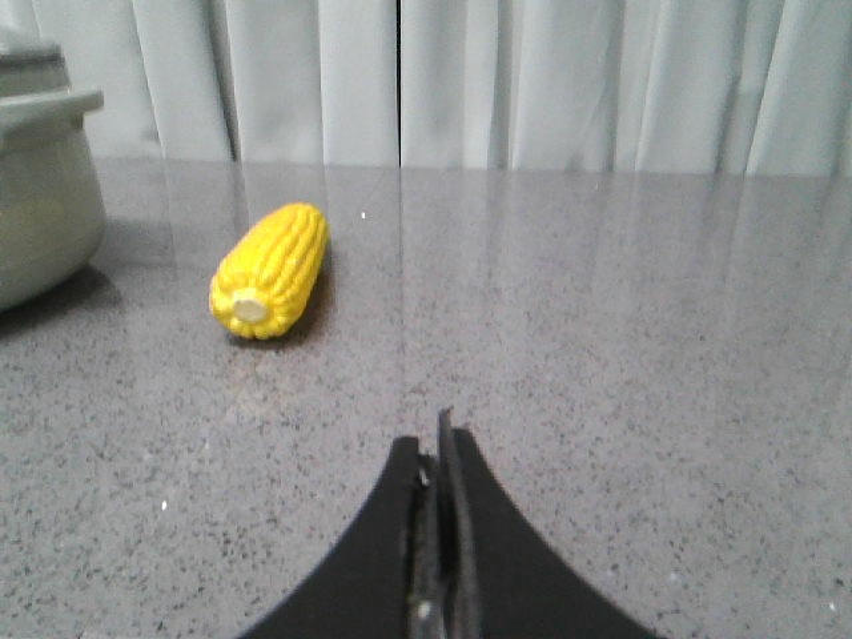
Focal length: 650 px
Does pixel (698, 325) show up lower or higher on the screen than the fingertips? higher
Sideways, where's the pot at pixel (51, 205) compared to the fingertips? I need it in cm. left 21.5
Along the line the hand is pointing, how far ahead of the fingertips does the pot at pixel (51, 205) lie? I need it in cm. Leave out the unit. 27.1
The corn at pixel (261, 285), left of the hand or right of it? left
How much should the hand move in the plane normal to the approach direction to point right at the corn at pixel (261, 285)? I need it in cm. left 8.7 / down 3.9
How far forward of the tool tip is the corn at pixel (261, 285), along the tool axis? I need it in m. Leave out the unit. 0.222
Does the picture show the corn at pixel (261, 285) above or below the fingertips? above
